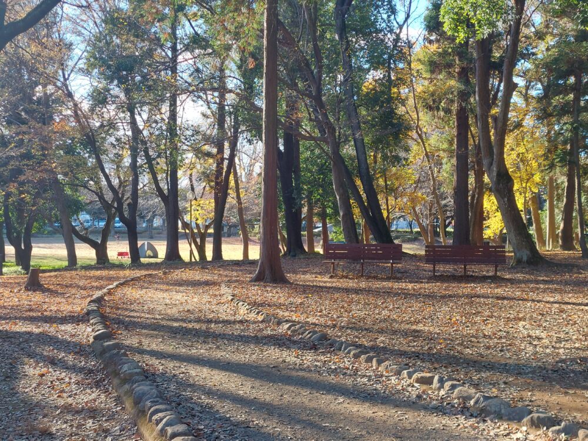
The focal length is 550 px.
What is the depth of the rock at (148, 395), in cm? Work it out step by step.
Opposite edges: (133, 399), (158, 391)
Real size ~ 22.5 cm
Apparent size = sqrt((158 - 133)**2 + (399 - 391)**2) = 26 px
Depth = focal length * real size / apparent size = 550 * 22.5 / 26 = 476.0 cm
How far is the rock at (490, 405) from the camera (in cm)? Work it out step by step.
Opposite edges: (471, 400), (508, 409)
Real size ~ 30.0 cm
Apparent size = sqrt((508 - 471)**2 + (409 - 400)**2) = 38 px
Depth = focal length * real size / apparent size = 550 * 30.0 / 38 = 434.2 cm
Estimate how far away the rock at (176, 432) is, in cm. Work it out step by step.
Opposite edges: (164, 436), (190, 430)
Real size ~ 18.6 cm
Apparent size = sqrt((190 - 164)**2 + (436 - 430)**2) = 27 px
Depth = focal length * real size / apparent size = 550 * 18.6 / 27 = 378.9 cm
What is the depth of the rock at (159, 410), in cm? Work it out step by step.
Opposite edges: (147, 419), (171, 407)
Real size ~ 20.5 cm
Apparent size = sqrt((171 - 147)**2 + (419 - 407)**2) = 27 px
Depth = focal length * real size / apparent size = 550 * 20.5 / 27 = 417.6 cm
